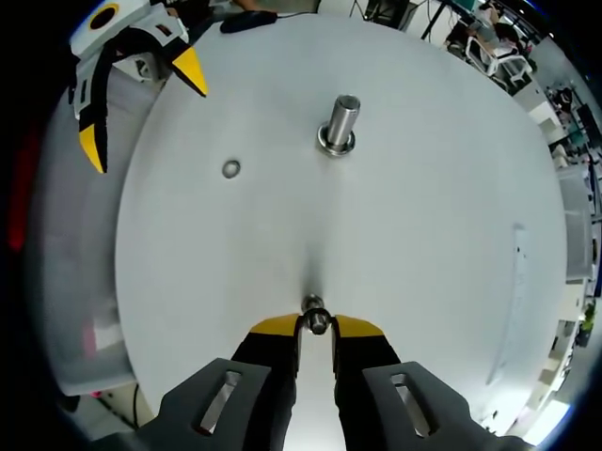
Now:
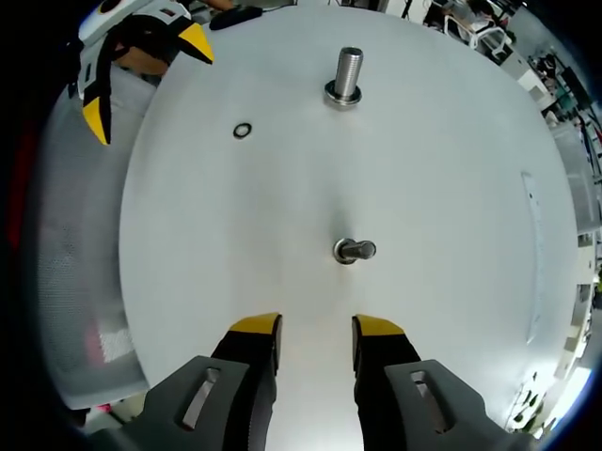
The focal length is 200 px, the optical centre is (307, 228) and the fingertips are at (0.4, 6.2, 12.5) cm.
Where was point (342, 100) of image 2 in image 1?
[334, 149]
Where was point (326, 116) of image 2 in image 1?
[317, 165]
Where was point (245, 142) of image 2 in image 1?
[232, 182]
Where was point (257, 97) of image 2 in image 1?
[250, 131]
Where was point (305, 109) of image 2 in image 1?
[296, 153]
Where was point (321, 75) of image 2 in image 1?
[319, 112]
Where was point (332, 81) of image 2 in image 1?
[326, 127]
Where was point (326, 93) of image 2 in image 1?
[319, 139]
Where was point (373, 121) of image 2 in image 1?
[365, 171]
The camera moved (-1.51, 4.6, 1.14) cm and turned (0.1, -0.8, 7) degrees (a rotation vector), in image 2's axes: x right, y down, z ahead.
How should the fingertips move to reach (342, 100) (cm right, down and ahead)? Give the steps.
In image 1: (334, 149)
Lens distortion: too large to triangulate
Depth ≈ 15.4 cm
Right of the camera ≈ 3.2 cm
Down from the camera ≈ -11.8 cm
Offset = (right, down, depth) − fingertips = (3.2, -11.8, 15.4) − (0.4, 6.2, 12.5) = (2.8, -18.0, 2.9) cm
Between the fingers? no
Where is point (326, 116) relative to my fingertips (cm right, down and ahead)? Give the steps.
In image 1: (317, 165)
Lens distortion: too large to triangulate
Depth ≈ 16.7 cm
Right of the camera ≈ 1.8 cm
Down from the camera ≈ -10.6 cm
Offset = (right, down, depth) − fingertips = (1.8, -10.6, 16.7) − (0.4, 6.2, 12.5) = (1.4, -16.8, 4.2) cm
Between the fingers? no
